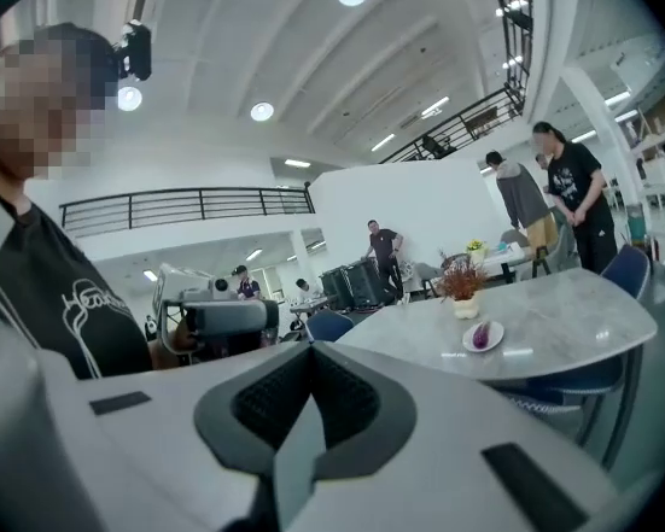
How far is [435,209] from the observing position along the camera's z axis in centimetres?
308.5

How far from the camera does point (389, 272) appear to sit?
12.137 ft

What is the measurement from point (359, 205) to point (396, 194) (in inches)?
39.00

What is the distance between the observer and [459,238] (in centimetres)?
287.5

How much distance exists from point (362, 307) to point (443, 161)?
329.2cm

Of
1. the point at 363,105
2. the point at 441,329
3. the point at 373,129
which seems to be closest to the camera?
the point at 441,329

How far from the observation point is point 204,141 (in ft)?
11.864

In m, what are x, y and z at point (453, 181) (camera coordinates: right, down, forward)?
(2.150, -1.449, 2.754)

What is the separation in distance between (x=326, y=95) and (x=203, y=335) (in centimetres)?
709.6

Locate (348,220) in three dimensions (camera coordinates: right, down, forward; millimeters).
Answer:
(412, -1175, 4599)

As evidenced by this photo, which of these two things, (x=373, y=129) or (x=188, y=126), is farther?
(x=373, y=129)

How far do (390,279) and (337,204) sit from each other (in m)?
2.418

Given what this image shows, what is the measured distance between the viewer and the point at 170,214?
9.930ft

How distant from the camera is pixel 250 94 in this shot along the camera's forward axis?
11.988ft

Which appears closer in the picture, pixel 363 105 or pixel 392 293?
pixel 392 293

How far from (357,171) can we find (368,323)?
4005mm

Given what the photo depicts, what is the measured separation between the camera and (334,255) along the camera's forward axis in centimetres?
519.3

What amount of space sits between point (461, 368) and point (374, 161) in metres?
9.432

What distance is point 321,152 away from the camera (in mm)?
6576

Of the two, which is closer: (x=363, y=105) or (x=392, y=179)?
(x=392, y=179)

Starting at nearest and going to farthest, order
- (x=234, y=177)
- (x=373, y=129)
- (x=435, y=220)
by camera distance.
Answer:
(x=435, y=220) → (x=234, y=177) → (x=373, y=129)

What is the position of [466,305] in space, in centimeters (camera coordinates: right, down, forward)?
(53.3, 16.0, 64.3)

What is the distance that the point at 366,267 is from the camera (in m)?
3.766
